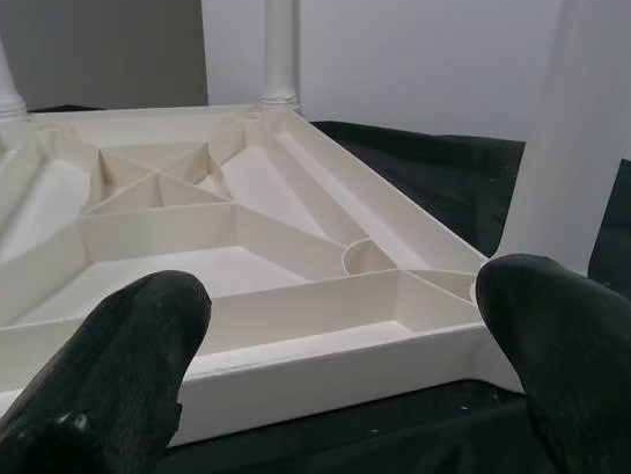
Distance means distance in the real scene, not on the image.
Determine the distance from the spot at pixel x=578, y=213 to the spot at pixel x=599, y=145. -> 27 mm
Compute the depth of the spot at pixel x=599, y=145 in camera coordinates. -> 176 mm
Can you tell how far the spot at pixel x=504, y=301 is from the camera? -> 91 mm
